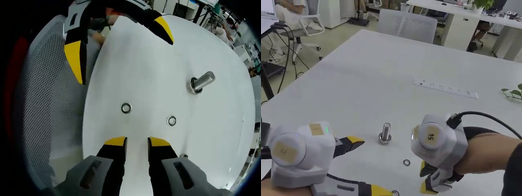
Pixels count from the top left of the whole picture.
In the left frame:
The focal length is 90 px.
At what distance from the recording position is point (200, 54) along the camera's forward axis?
17.6cm

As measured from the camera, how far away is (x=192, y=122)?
0.472 feet

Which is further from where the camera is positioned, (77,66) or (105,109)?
(105,109)

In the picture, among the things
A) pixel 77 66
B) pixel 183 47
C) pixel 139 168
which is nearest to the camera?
pixel 77 66

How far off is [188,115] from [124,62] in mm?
175

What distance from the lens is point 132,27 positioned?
0.204 m

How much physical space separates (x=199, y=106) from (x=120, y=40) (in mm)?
255

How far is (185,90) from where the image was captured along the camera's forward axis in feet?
0.516

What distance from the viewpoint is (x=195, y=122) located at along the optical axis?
0.143 meters

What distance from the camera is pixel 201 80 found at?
4.54 inches

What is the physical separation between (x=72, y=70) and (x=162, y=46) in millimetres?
207

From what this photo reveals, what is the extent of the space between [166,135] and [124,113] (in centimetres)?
8.8

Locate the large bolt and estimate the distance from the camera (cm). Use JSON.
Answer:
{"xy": [200, 82], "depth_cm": 11.9}

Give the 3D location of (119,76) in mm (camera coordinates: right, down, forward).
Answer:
(-28, -46, 169)

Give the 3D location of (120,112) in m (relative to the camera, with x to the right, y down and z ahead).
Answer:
(-0.023, 0.022, 0.156)

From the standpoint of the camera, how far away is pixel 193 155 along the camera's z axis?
0.420ft

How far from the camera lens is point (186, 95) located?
15.5cm

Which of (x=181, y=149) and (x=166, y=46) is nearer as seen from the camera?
(x=181, y=149)
